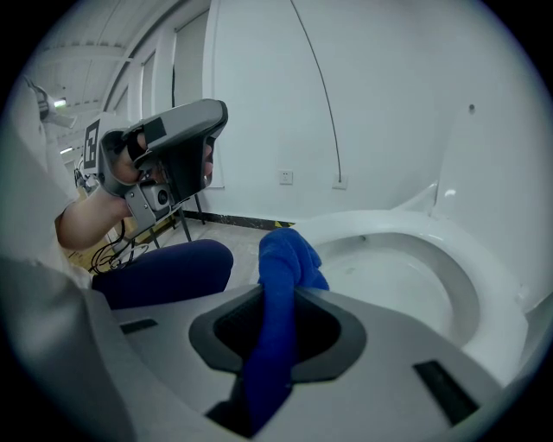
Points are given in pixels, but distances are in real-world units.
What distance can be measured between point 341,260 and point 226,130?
104.5 centimetres

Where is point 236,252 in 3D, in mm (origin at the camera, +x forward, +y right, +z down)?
(806, -272, 191)

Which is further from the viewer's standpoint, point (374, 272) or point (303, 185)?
point (303, 185)

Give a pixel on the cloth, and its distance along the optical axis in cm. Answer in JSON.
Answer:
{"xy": [289, 255], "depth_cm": 10.6}

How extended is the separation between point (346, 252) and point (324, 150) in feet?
2.083

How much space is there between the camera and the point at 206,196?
112.1 centimetres

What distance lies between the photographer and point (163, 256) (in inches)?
9.24

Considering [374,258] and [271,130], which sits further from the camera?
[271,130]

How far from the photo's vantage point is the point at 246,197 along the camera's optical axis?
0.992 metres

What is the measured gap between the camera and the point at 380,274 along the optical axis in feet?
0.798

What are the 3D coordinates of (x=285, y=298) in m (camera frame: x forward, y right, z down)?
(0.092, 0.005, 0.058)

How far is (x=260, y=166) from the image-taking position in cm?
84.3

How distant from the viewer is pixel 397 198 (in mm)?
644

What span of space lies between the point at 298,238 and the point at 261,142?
2.802 feet

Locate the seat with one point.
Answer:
[488, 293]

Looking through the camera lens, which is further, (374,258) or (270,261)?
(374,258)

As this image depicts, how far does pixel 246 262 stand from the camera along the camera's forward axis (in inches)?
28.69

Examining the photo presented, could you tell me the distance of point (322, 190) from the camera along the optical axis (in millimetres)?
789

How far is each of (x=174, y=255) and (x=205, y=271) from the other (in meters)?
0.080
